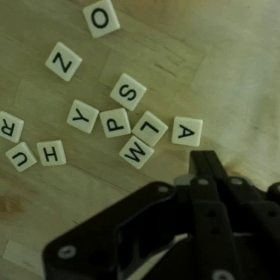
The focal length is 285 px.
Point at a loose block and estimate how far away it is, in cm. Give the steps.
Location: (114, 122)
Opposite edges: (112, 109), (118, 136)
Size in pixels = sqrt((118 - 112)**2 + (136 - 109)**2) = 28 px
Real size ~ 1.9 cm
Distance from the camera = focal length * real size / size in pixels = 285 * 1.9 / 28 = 19.3 cm
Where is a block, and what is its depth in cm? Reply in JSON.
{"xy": [186, 131], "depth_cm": 19.1}
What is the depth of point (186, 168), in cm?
20.4
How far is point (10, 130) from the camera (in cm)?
21.1
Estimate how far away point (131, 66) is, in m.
0.19
